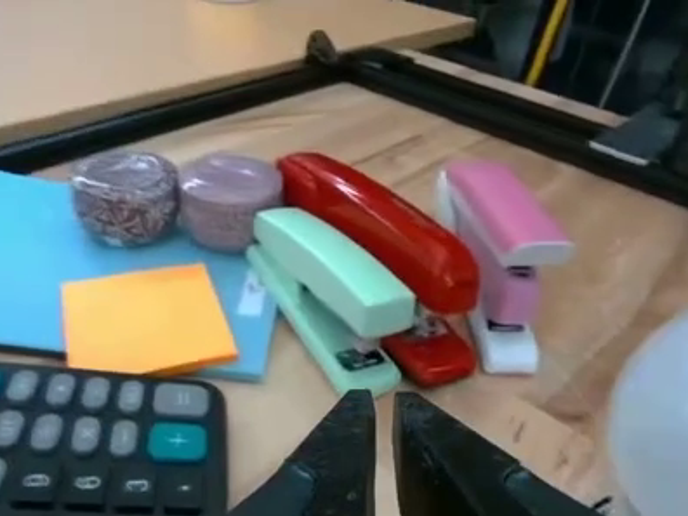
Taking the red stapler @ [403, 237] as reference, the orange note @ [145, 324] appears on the left side in the photo.
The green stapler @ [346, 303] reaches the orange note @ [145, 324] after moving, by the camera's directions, 9.7 centimeters left, 0.9 centimeters down and 2.4 centimeters forward.
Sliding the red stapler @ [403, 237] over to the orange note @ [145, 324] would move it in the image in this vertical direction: down.
